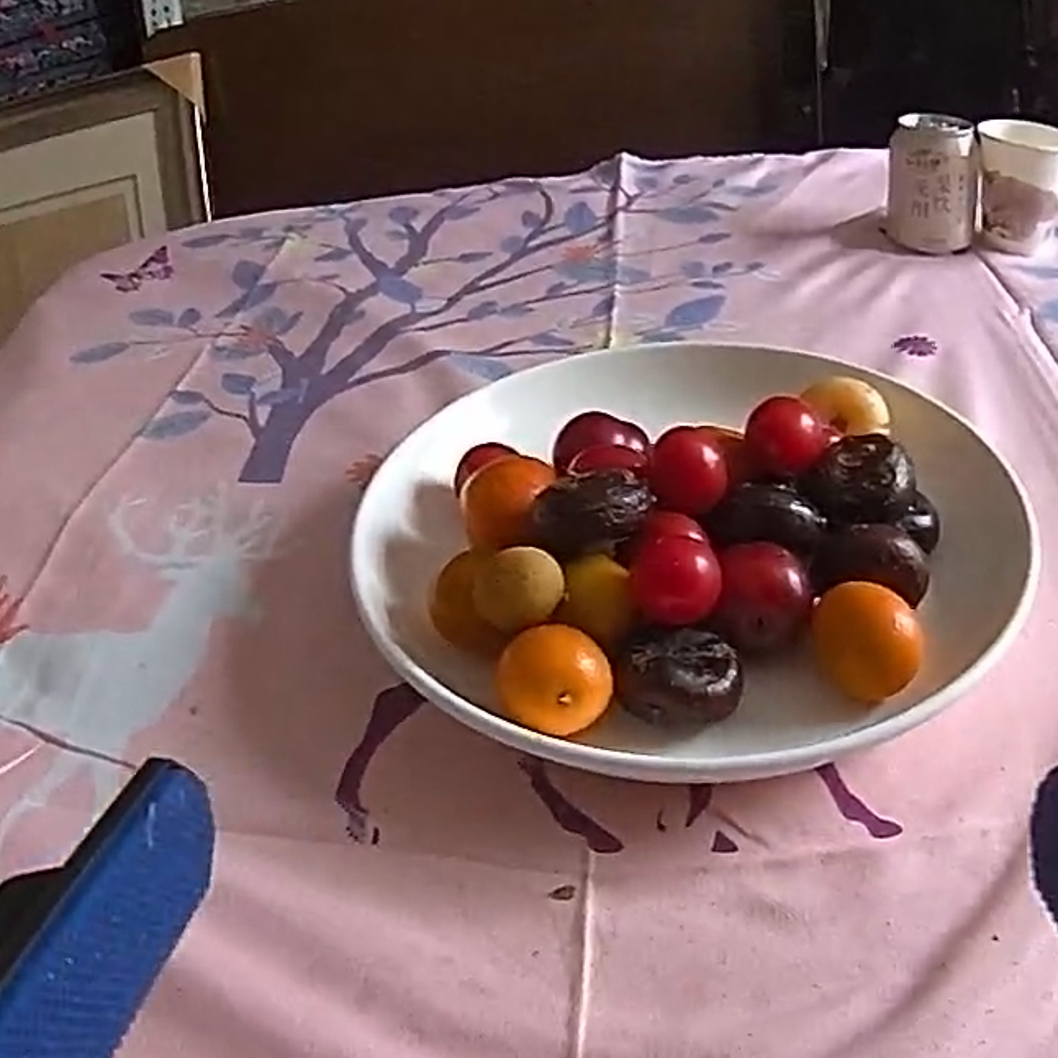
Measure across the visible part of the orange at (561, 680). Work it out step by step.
Physical size ≈ 3.5 cm
Edges: (497, 680), (611, 680)
Size in the image = 611 - 497 = 114 px
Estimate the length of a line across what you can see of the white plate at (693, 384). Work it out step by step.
Physical size ≈ 24.9 cm
Edges: (352, 562), (1037, 562)
Size in the image = 1037 - 352 = 685 px
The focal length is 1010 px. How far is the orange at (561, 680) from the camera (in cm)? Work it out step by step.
Distance from the camera = focal length · physical size / size in the image = 1010 · 3.5 / 114 = 31.0 cm
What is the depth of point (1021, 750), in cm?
31.0
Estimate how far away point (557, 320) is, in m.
0.61
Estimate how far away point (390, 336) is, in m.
0.59
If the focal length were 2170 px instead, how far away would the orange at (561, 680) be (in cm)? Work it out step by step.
Distance from the camera = focal length · physical size / size in the image = 2170 · 3.5 / 114 = 66.6 cm
